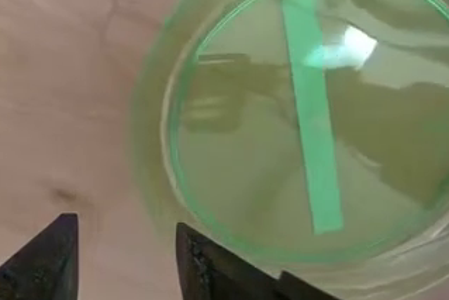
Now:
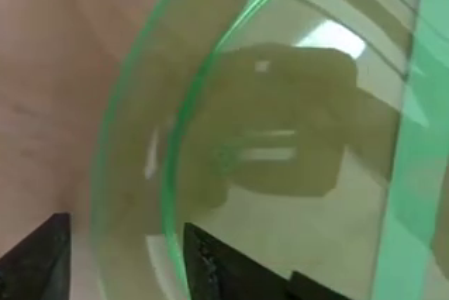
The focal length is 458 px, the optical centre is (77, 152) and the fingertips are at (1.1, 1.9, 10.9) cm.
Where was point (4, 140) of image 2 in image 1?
[84, 134]
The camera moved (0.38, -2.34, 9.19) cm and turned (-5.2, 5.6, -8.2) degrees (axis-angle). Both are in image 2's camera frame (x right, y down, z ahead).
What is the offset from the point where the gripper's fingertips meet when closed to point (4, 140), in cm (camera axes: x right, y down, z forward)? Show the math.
Same point in image 1: (84, 134)
Lens distortion: small
Corrected for the turn = (84, 134) rotated by (5.2, -5.6, 8.2) degrees = (45, 90)
Shift in y = 90 - 140 = -50 px
Pixels from centre = 90 - 152 = -62 px
Depth = (focal length · move down - pixels from centre · move ahead) / shift = (458 · (-2.34) - (-62) · 9.19) / (-50) = (-1071.72 - (-569.78)) / (-50) = -501.94 / (-50) = 10.0 cm
Right of the camera = (x - centre x) · depth / focal length = (4 - 77) · 10.0 / 458 = -1.6 cm
Down from the camera = (y - centre y) · depth / focal length = (140 - 152) · 10.0 / 458 = -0.3 cm
From the fingertips = (right, down, depth) - fingertips = (-1.6, -0.3, 10.0) - (1.1, 1.9, 10.9) = (-2.7, -2.2, -0.9) cm
Between the fingers? no
